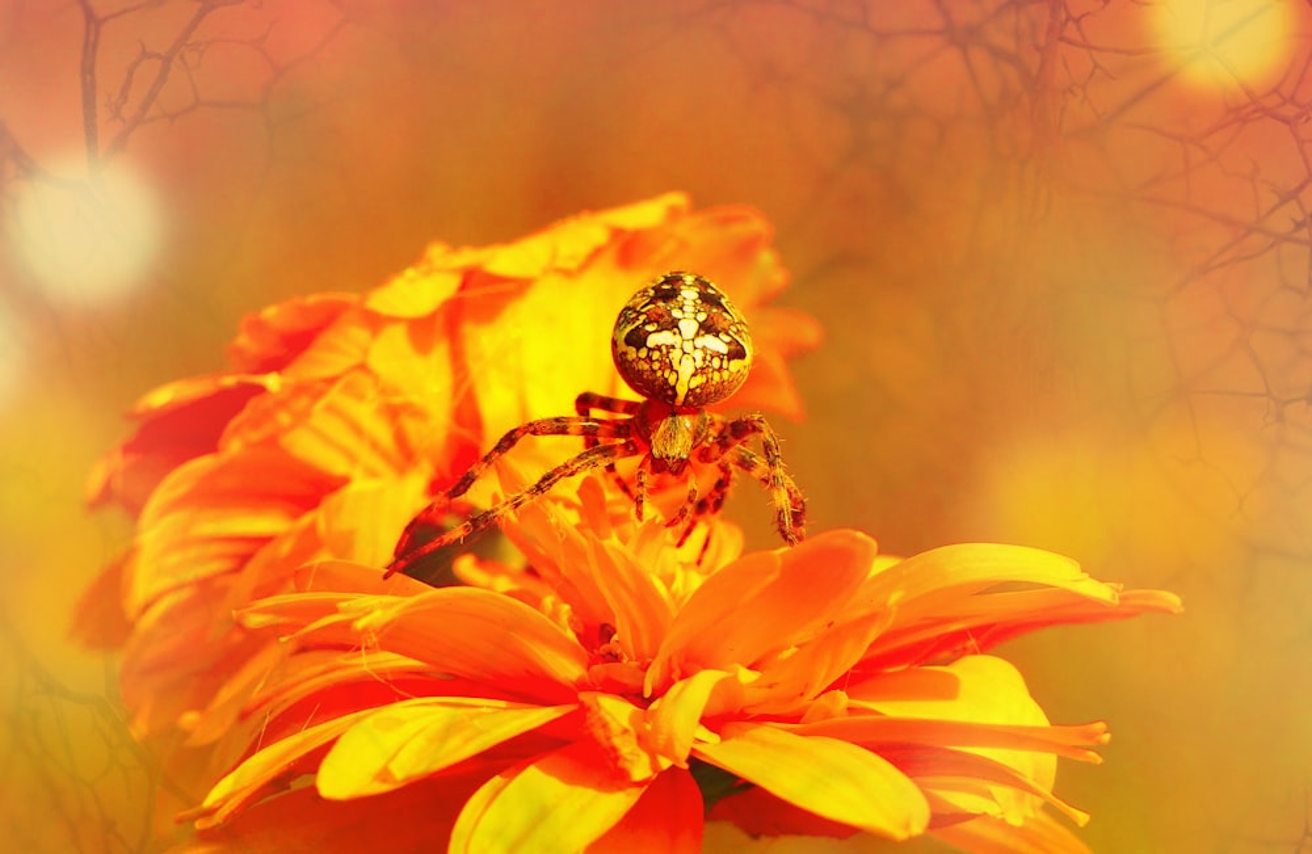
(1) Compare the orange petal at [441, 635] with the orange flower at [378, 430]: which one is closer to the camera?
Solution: It looks like the orange petal is nearer.
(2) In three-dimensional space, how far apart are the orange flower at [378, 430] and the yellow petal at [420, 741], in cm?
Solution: Roughly 3.3 centimeters in a straight line.
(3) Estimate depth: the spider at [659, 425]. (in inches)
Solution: The spider at [659, 425] sits about 5.6 inches away.
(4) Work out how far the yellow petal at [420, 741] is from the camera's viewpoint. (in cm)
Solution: Approximately 11.5 centimeters.
